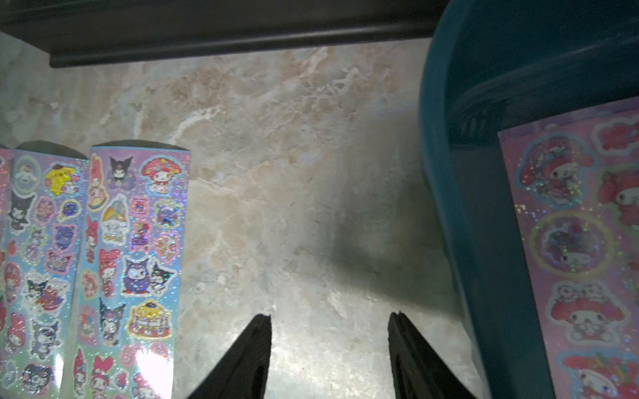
The surface at (552, 103) has a depth from the camera of ten centimetres.
In this image, the depth of the surface at (515, 198) is roughly eleven centimetres.
The photo places the surface at (209, 336) at a depth of fourteen centimetres.
From the viewpoint of this photo, the surface at (305, 141) is thirteen centimetres away.
The range from the camera to the surface at (79, 236) is sixteen centimetres.
The depth of the surface at (571, 264) is ten centimetres.
Looking through the camera, the surface at (579, 134) is about ten centimetres away.
